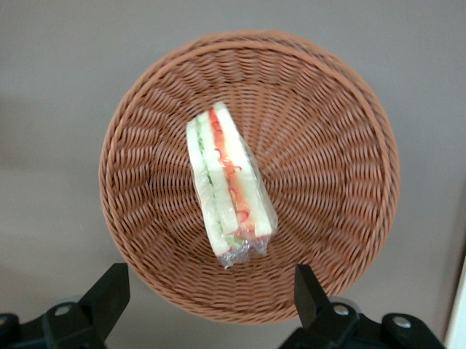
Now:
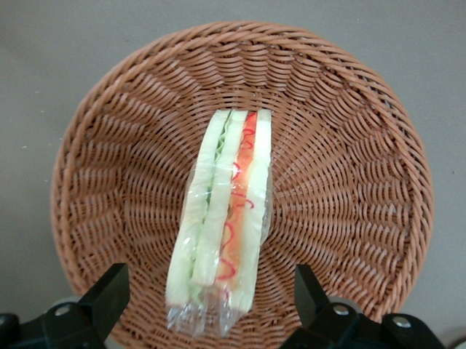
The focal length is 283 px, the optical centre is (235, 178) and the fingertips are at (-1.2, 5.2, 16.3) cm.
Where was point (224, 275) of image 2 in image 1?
[243, 219]
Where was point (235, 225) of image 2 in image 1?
[235, 186]
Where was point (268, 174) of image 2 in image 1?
[241, 143]
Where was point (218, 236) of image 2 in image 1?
[228, 199]
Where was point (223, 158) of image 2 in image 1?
[206, 151]
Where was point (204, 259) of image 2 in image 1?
[225, 217]
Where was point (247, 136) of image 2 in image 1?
[216, 126]
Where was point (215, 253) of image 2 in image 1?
[230, 210]
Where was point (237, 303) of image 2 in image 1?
[261, 232]
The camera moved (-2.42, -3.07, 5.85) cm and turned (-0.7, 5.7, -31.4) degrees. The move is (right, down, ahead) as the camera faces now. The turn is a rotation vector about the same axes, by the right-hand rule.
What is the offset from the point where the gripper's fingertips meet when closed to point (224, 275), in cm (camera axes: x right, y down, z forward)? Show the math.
Match in image 1: (243, 219)
Lens distortion: small
Without the rotation = (243, 219) rotated by (0.7, -5.7, 31.4) degrees = (194, 206)
Disparity in y = 206 − 275 = -69 px
Pixels from centre = 206 − 178 = 28 px
Depth = (focal length × move down − pixels from centre × move ahead) / disparity = (283 × (-3.07) − 28 × 5.85) / (-69) = (-868.81 − 163.8) / (-69) = -1032.61 / (-69) = 15.0 cm
Right of the camera = (x − centre x) × depth / focal length = (224 − 235) × 15.0 / 283 = -0.6 cm
Down from the camera = (y − centre y) × depth / focal length = (275 − 178) × 15.0 / 283 = 5.1 cm
From the fingertips = (right, down, depth) − fingertips = (-0.6, 5.1, 15.0) − (-1.2, 5.2, 16.3) = (0.6, -0.1, -1.3) cm
Between the fingers? yes
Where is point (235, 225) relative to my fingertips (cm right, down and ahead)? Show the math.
Match in image 1: (235, 186)
Lens distortion: small
Without the rotation = (235, 186) rotated by (0.7, -5.7, 31.4) degrees = (205, 174)
Disparity in y = 174 − 225 = -51 px
Pixels from centre = 174 − 178 = -4 px
Depth = (focal length × move down − pixels from centre × move ahead) / disparity = (283 × (-3.07) − (-4) × 5.85) / (-51) = (-868.81 − (-23.4)) / (-51) = -845.41 / (-51) = 16.6 cm
Right of the camera = (x − centre x) × depth / focal length = (235 − 235) × 16.6 / 283 = 0.0 cm
Down from the camera = (y − centre y) × depth / focal length = (225 − 178) × 16.6 / 283 = 2.8 cm
From the fingertips = (right, down, depth) − fingertips = (0.0, 2.8, 16.6) − (-1.2, 5.2, 16.3) = (1.2, -2.4, 0.3) cm
Between the fingers? no
